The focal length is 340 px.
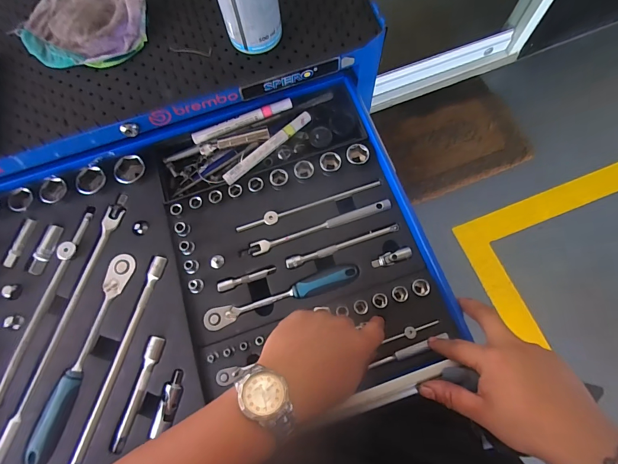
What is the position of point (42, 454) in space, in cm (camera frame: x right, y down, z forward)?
(-28.9, 24.1, 37.2)

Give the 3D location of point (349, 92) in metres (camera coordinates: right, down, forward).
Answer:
(0.056, -0.192, 0.473)

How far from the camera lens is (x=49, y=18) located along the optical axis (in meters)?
0.426

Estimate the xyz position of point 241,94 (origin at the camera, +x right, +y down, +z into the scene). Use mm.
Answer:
(-84, -172, 431)

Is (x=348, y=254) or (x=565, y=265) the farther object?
(x=565, y=265)

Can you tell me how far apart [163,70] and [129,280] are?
26.0 cm

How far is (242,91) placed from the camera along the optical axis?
1.401 feet

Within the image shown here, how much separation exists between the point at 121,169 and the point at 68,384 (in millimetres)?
270

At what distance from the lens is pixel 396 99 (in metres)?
1.470

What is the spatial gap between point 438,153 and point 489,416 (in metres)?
1.258

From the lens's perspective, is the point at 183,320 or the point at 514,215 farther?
the point at 514,215

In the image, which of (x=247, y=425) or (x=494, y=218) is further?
(x=494, y=218)

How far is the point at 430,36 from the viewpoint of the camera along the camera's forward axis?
1.502 m

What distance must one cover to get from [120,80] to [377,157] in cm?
32.7

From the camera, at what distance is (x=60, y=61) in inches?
16.40

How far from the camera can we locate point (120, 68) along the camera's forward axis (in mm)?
413

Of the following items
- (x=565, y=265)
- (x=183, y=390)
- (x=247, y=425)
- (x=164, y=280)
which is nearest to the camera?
(x=247, y=425)

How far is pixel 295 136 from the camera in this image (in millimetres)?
463

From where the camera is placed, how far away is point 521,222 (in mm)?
1323

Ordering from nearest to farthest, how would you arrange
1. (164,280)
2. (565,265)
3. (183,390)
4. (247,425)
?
(247,425) → (183,390) → (164,280) → (565,265)

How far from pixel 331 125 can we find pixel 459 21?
137.3cm

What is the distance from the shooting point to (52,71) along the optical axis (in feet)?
1.370

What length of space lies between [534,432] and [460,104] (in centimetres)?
143.6
